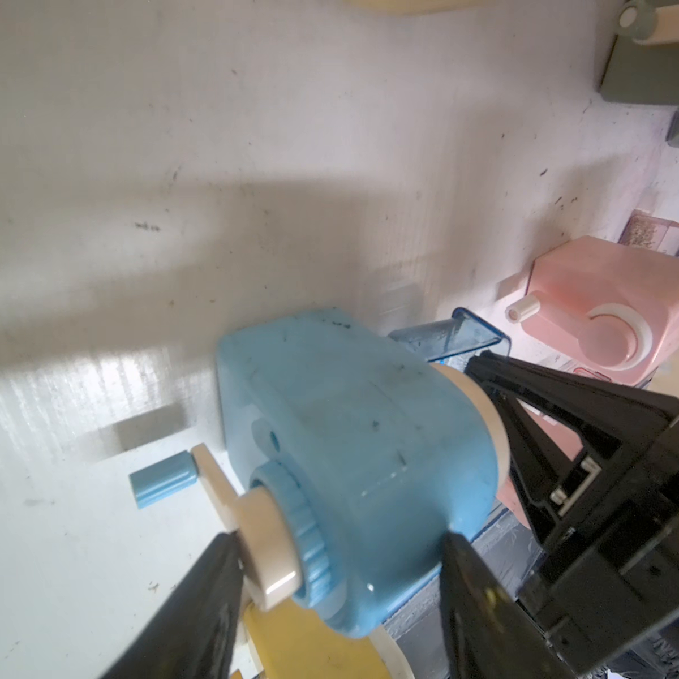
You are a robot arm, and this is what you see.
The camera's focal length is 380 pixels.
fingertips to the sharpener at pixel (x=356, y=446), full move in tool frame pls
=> 0.4 centimetres to the right, 2.6 centimetres up and 0.8 centimetres forward.
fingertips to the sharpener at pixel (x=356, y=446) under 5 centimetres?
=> Yes.
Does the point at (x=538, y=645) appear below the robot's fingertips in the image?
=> Yes.
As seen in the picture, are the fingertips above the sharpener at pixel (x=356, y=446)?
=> No.
